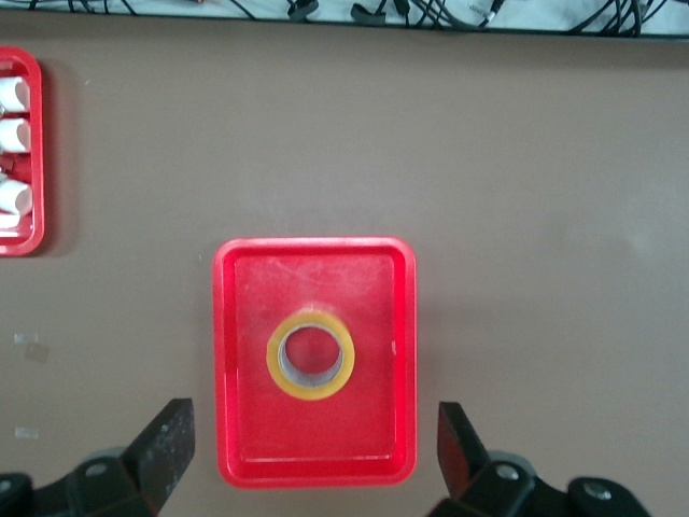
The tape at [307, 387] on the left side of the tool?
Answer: yes
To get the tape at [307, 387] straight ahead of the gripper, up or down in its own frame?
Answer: In the end effector's frame, the vertical direction toward the tape at [307, 387] is down.
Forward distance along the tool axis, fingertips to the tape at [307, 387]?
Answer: Along the tool axis, the tape at [307, 387] sits beyond the tool tip by 0.355 meters.
